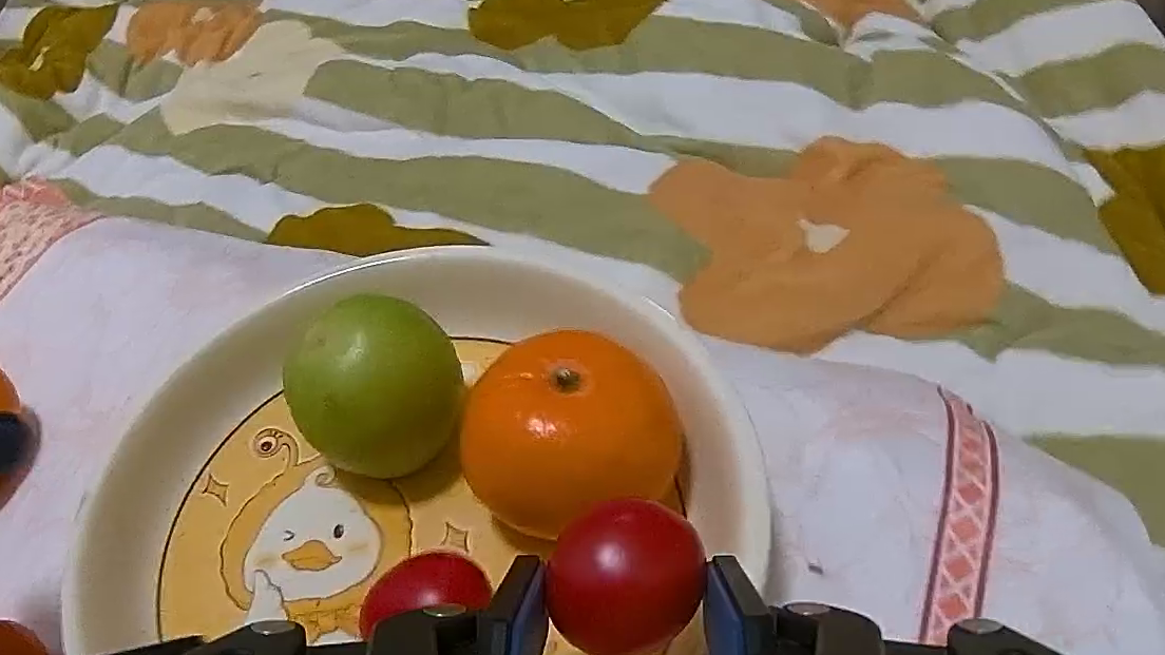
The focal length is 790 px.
[request] Is the rounder red fruit at [622, 584]'s width under 2 in? True or false?
[reply] True
[request] How much jaw opening does the green fruit at [376, 389] require, in inches? Number only.
[reply] 2.1
